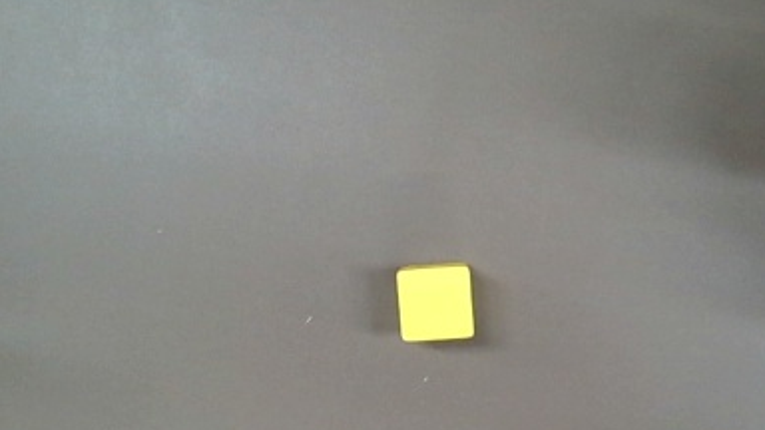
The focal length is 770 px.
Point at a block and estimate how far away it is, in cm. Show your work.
Pixel: (435, 303)
Opposite edges: (396, 307), (476, 301)
Size in the image = √((476 − 396)² + (307 − 301)²) = 80 px
Actual size ≈ 5.4 cm
Distance from the camera = focal length × actual size / size in the image = 770 × 5.4 / 80 = 52.0 cm
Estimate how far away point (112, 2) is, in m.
0.562
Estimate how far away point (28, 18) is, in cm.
56.6
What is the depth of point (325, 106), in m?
0.562
